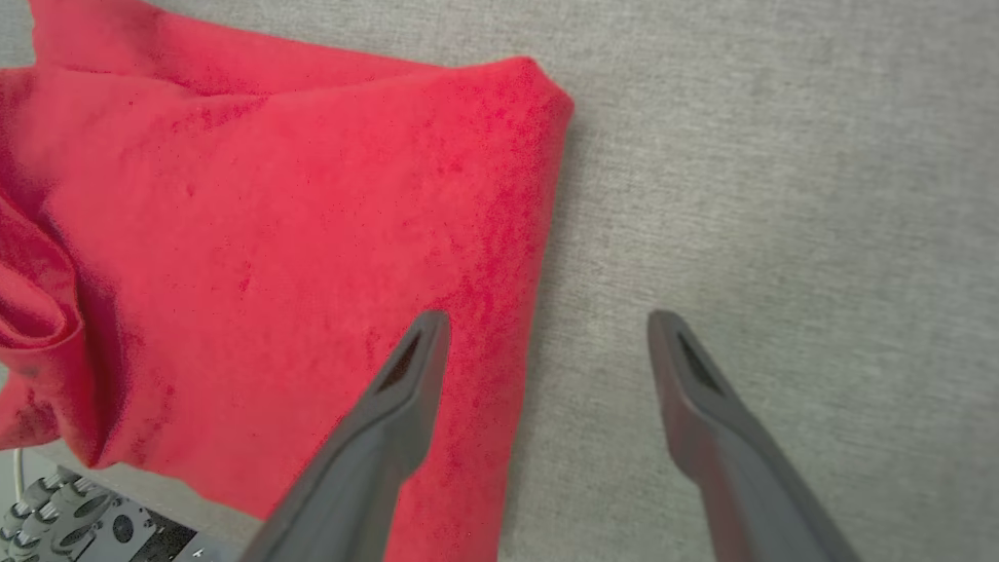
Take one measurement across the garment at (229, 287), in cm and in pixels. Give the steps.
True size ≈ 16.1 cm
Edge pixels: (187, 486), (282, 38)
Apparent size = √((282 - 187)² + (486 - 38)²) = 458 px
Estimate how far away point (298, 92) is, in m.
0.155
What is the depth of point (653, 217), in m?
0.152
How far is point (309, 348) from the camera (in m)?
0.155
